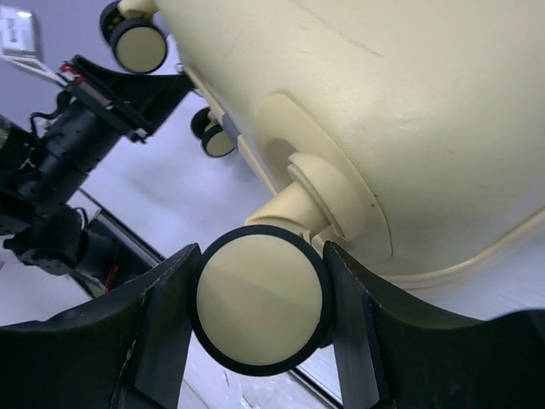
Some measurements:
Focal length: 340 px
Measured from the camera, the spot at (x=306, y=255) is 12.0 centimeters away.
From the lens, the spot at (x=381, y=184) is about 13.1 centimeters away.
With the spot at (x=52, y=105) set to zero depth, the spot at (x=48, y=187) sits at -32.2 centimeters.
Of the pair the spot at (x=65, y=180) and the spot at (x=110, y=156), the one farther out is the spot at (x=110, y=156).
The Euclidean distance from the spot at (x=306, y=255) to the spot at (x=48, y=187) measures 30.8 centimeters.
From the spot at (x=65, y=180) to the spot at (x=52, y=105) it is 42.7 centimeters.
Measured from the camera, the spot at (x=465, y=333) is 4.3 centimeters away.
